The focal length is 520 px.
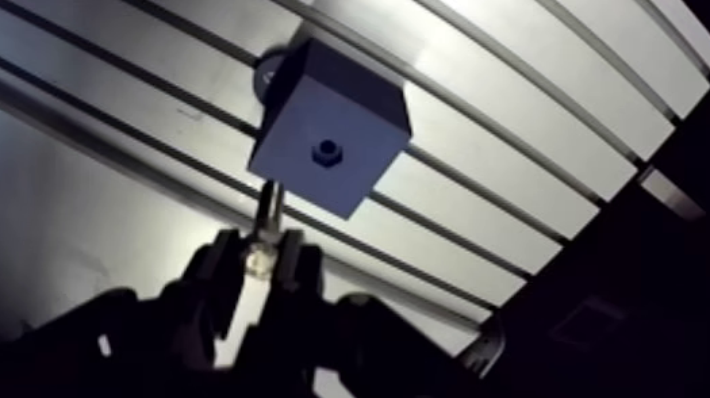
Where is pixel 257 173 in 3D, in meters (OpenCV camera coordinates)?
(-0.060, -0.015, 0.317)

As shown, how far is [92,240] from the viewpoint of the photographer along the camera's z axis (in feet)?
1.39

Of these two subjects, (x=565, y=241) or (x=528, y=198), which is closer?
(x=528, y=198)

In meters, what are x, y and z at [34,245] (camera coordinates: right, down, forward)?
(-0.308, 0.045, 0.428)

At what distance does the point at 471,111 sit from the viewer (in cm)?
37.9

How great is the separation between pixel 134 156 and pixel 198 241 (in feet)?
0.29

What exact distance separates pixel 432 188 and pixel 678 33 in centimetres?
23.8

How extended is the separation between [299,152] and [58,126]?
0.22 meters

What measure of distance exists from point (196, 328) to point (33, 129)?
0.34 m

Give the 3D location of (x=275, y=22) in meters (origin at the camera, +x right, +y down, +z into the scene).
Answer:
(-0.053, -0.118, 0.332)

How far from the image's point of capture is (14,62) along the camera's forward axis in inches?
13.34

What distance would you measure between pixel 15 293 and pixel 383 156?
432 millimetres

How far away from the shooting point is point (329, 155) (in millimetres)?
318

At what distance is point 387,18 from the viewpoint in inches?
13.04

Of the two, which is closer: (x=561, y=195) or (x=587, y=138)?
(x=587, y=138)

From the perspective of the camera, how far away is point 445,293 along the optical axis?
18.80 inches

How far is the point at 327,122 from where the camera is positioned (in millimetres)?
299

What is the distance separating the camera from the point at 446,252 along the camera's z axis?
0.45 metres

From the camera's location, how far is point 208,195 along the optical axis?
1.366 feet

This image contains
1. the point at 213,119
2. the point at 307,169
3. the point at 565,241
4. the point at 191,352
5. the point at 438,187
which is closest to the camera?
the point at 191,352

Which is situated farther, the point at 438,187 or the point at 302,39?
the point at 438,187

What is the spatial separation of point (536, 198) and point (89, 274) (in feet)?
1.35

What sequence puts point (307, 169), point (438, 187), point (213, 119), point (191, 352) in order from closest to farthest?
point (191, 352), point (307, 169), point (213, 119), point (438, 187)
